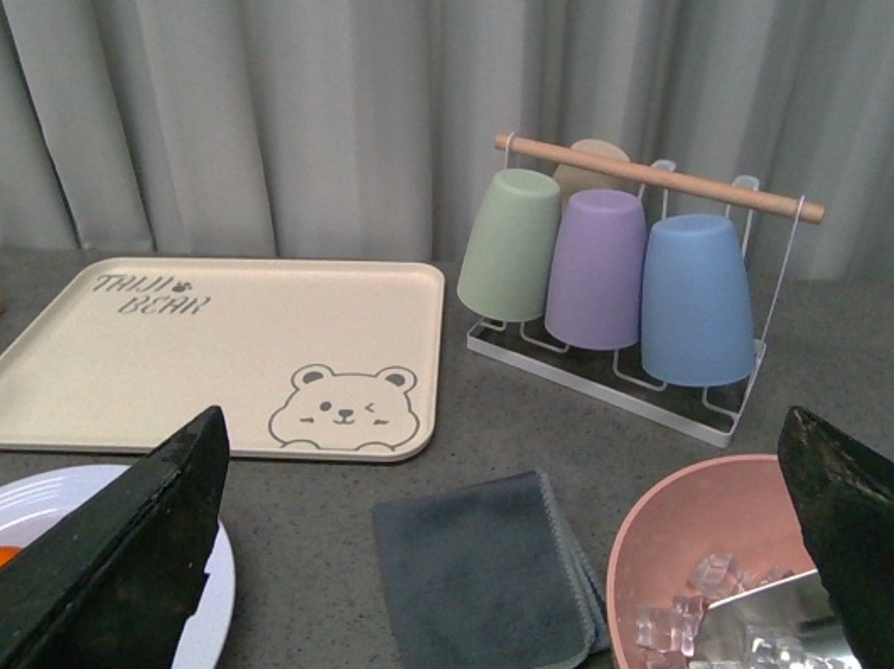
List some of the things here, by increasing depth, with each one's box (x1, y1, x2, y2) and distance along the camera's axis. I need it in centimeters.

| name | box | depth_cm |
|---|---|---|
| clear ice cube | [636, 607, 685, 652] | 33.6 |
| clear ice cube | [673, 595, 708, 657] | 34.4 |
| clear ice cube | [690, 553, 741, 600] | 35.9 |
| dark gray cloth | [373, 472, 609, 669] | 39.8 |
| plastic cup | [641, 214, 756, 388] | 44.8 |
| plastic cup | [545, 189, 648, 351] | 48.4 |
| cup drying rack | [467, 135, 825, 448] | 51.7 |
| plastic cup | [457, 169, 560, 322] | 52.5 |
| plastic cup | [552, 138, 636, 211] | 54.2 |

